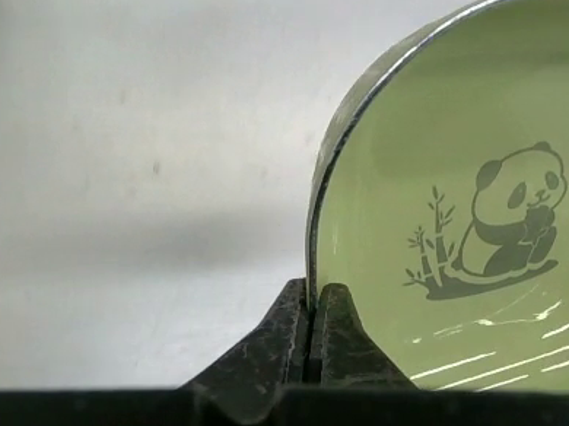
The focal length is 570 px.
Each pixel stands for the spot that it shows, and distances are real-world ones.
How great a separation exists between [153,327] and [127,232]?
0.197 ft

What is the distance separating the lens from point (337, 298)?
0.127 m

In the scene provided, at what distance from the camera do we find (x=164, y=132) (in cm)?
36.7

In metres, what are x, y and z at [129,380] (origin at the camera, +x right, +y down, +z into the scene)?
(-0.093, 0.101, 0.351)

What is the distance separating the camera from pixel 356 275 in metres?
0.164

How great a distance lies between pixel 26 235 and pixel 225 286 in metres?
0.119

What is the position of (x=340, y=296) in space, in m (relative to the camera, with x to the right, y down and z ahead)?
(0.013, 0.019, 0.129)

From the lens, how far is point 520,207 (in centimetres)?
17.2

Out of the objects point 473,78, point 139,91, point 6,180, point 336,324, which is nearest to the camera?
point 336,324

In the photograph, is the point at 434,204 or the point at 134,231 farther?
the point at 134,231

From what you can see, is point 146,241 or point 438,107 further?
point 146,241

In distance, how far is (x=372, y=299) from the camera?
168mm

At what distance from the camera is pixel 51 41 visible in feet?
1.146

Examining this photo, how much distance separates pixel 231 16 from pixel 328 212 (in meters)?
0.272

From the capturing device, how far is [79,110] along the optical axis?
1.155 ft

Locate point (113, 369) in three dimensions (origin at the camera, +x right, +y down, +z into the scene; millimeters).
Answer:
(-101, 94, 349)

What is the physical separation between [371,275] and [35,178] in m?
0.246

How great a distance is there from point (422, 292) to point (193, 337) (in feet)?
0.731

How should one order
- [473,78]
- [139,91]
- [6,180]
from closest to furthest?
[473,78] → [6,180] → [139,91]

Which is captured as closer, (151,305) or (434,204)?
(434,204)

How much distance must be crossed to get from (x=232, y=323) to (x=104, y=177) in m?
0.120

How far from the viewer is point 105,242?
0.352 meters

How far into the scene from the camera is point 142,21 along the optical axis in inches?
14.43
